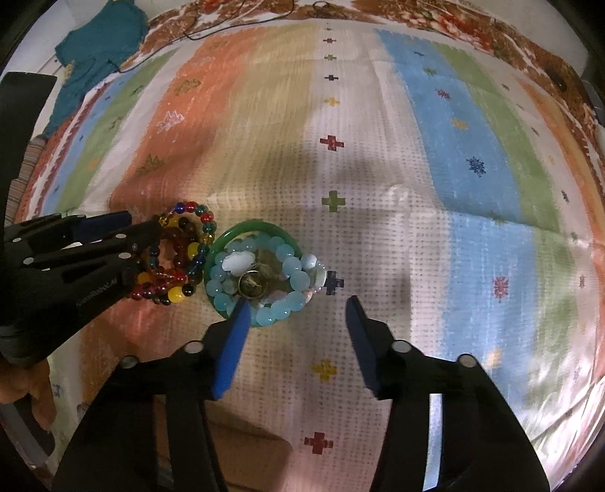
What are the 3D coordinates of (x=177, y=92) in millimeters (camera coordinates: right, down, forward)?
(-169, -210, 230)

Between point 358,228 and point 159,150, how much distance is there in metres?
0.219

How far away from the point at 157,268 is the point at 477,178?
0.275 m

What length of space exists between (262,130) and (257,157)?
0.034 meters

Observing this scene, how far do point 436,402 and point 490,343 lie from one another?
0.200ft

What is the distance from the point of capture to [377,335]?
85 millimetres

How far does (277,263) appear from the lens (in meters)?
0.149

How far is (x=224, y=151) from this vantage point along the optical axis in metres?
0.189

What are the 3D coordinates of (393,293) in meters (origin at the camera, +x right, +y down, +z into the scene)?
(0.059, 0.030, 0.139)

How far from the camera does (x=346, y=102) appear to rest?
0.193 meters

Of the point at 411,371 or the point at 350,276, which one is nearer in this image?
the point at 411,371

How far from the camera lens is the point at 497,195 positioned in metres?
0.153

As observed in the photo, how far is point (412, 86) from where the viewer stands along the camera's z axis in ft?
0.658

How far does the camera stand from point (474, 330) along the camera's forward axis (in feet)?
0.413

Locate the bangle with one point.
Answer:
(257,229)

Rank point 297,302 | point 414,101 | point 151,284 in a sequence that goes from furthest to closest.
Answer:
point 414,101 > point 151,284 > point 297,302

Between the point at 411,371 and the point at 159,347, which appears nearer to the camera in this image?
the point at 411,371

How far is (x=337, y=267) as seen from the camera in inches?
5.86
